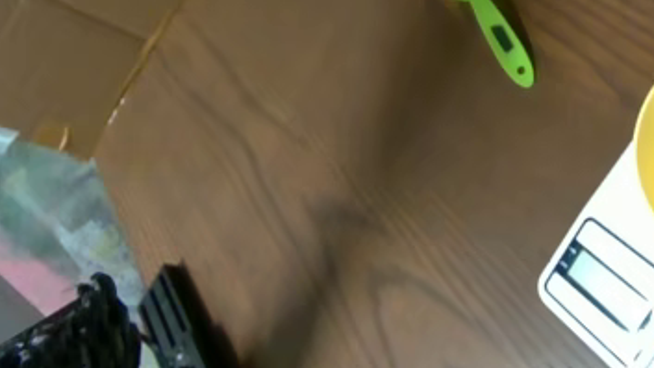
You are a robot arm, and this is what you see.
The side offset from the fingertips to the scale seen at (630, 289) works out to 4.8 inches right.
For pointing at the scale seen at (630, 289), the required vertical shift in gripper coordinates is down.
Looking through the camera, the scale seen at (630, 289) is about 13.2 inches away.
